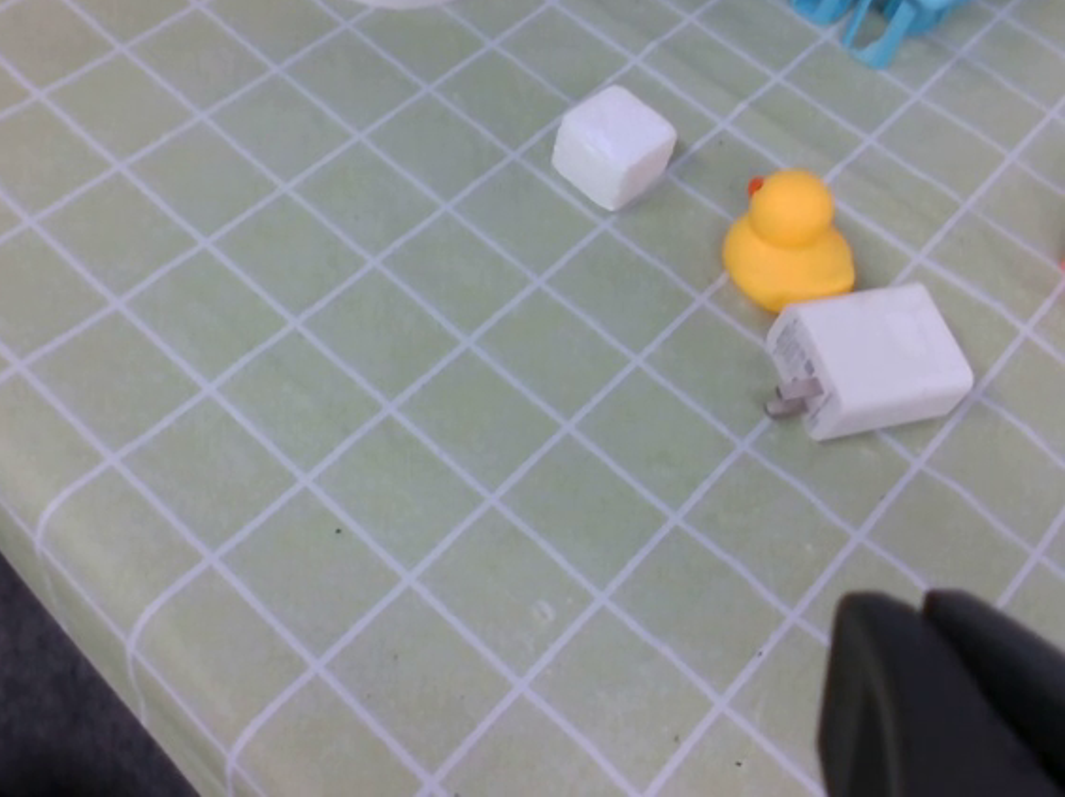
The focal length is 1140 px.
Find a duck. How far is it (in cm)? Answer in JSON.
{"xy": [786, 240], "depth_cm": 42.6}
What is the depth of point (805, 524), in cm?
39.7
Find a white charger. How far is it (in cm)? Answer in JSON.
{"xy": [868, 366], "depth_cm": 39.8}
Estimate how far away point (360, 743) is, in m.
0.346
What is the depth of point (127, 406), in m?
0.396
